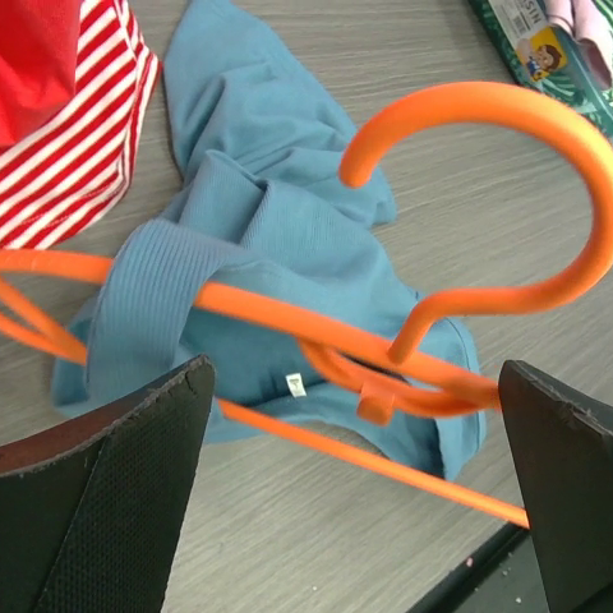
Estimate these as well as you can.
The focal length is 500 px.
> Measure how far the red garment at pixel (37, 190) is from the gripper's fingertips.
0.239 m.
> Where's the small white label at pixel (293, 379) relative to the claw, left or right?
Left.
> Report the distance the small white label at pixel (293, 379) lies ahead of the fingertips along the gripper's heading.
0.095 m.
